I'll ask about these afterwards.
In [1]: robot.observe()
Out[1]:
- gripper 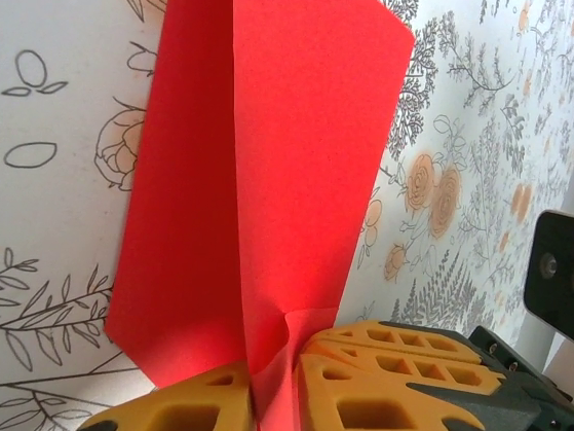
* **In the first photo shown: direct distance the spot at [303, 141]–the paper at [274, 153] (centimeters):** 1.3
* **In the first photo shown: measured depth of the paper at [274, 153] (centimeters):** 11.0
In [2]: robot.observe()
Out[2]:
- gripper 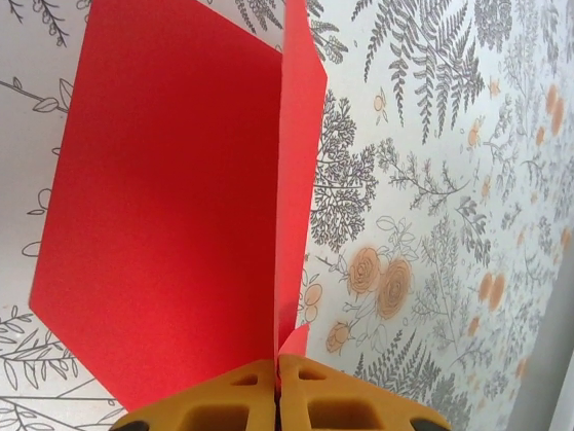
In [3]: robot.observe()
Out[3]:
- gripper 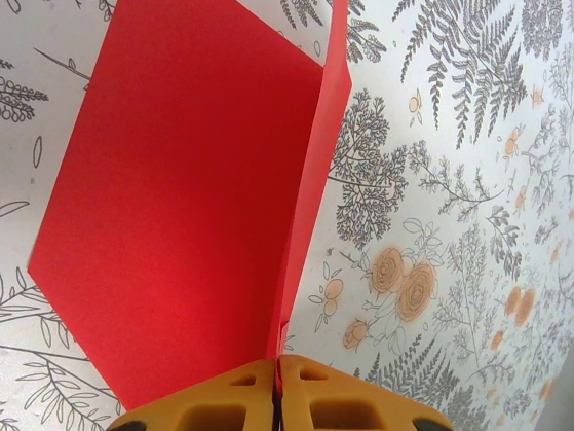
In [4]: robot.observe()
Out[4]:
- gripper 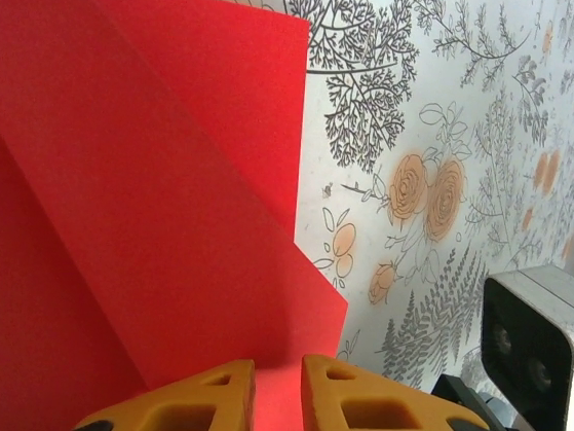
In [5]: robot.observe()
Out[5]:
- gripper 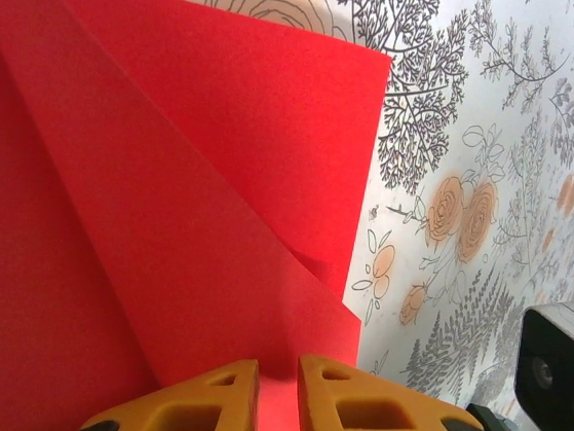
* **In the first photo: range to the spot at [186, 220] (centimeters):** 9.1
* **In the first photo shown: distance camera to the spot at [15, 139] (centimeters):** 6.5
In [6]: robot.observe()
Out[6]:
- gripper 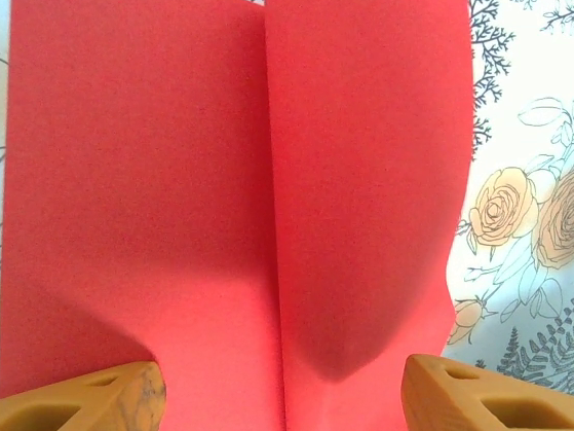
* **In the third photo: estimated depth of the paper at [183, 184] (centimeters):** 13.2
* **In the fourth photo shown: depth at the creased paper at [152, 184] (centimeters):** 7.5
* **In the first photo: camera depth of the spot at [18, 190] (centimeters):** 6.7
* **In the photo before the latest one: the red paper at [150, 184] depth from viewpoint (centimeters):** 6.9
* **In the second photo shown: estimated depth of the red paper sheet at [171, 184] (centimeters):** 13.1
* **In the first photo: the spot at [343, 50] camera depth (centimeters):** 12.2
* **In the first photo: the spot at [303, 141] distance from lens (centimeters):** 11.9
